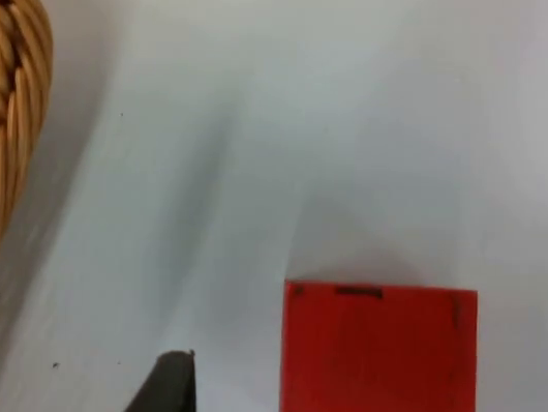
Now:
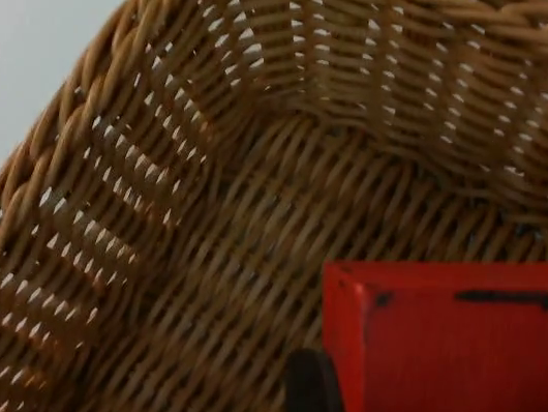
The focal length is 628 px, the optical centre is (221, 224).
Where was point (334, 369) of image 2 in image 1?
on the gripper
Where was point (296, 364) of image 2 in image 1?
on the gripper
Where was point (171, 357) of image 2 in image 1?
out of view
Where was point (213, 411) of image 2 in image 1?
out of view
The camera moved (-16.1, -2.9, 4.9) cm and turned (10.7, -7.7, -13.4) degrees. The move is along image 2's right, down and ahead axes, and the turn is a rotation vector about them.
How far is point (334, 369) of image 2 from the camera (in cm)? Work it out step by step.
Same point in image 1: it moves with the camera, so can't triangulate
Depth ≈ 10.8 cm
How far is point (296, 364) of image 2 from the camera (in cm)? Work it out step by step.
Same point in image 1: it moves with the camera, so can't triangulate
Depth ≈ 11.0 cm
